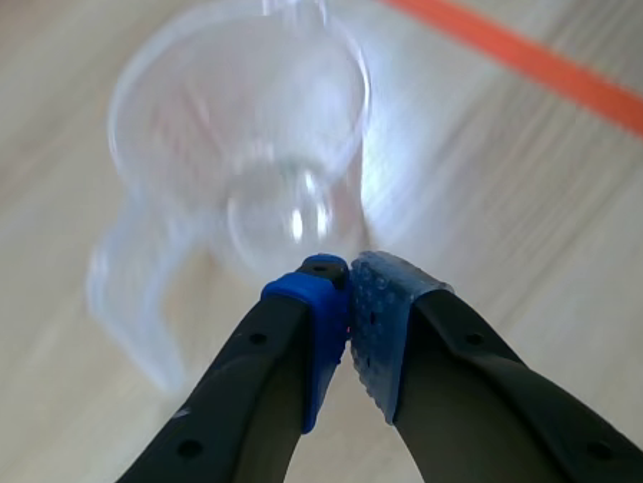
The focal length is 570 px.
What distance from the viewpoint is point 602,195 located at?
10.03 inches

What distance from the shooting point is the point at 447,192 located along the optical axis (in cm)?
26.5

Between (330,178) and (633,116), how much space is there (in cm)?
14.5

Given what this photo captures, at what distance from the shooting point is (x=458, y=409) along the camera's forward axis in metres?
0.09

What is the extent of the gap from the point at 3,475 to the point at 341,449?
0.15m

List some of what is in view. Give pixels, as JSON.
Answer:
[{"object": "empty clear measuring cup", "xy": [237, 115]}]

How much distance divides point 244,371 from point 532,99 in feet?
0.81

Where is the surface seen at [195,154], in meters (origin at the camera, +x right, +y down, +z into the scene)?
(-0.066, -0.046, 0.295)

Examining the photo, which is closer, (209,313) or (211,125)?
(209,313)

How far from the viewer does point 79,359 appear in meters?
0.26

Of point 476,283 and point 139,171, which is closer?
point 476,283

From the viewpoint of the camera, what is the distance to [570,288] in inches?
9.46

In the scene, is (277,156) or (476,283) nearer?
(476,283)

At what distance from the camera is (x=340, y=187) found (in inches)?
10.81

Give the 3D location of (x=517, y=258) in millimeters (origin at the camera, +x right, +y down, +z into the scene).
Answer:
(86, 8, 248)

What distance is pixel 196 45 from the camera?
32.4cm

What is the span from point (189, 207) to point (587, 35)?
0.22 metres

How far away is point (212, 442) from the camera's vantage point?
0.07 meters
